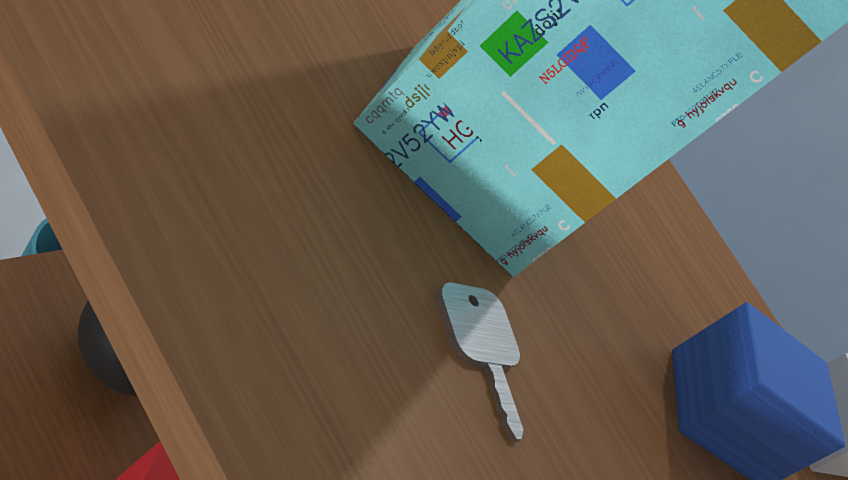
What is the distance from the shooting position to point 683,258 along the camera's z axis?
18.10 inches

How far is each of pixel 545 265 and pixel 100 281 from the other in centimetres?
16.6

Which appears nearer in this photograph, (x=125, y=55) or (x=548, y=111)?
(x=125, y=55)

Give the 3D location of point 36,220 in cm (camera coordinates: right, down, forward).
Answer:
(-29.9, -1.5, 90.1)

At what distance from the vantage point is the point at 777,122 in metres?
2.95

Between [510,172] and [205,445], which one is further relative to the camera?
[510,172]

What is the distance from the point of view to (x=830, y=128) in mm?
2910

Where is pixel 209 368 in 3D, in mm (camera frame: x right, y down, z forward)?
(-49, 29, 265)

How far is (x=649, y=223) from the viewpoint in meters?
0.46

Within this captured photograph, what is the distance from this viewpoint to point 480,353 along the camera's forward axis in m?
0.33

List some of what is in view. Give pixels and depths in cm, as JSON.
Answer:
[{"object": "key", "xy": [482, 342], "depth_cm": 33.5}]

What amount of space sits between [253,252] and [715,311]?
22.2 cm

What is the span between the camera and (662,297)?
43.0 centimetres

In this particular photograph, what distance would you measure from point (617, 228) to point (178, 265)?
206 mm

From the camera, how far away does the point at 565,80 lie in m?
0.33

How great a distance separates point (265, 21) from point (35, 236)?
0.47m

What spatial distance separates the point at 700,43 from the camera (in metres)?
0.31

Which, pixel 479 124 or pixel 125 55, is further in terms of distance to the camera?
pixel 479 124
